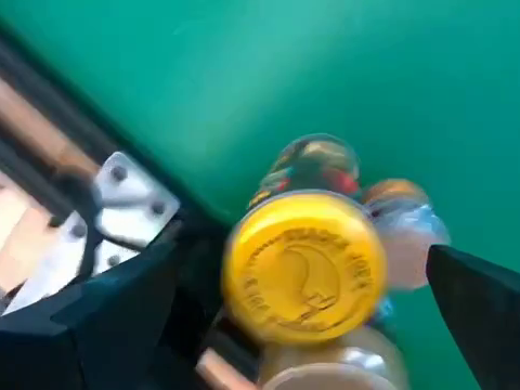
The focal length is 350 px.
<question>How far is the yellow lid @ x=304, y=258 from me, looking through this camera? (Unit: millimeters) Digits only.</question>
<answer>107</answer>
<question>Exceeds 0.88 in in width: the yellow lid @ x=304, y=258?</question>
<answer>yes</answer>
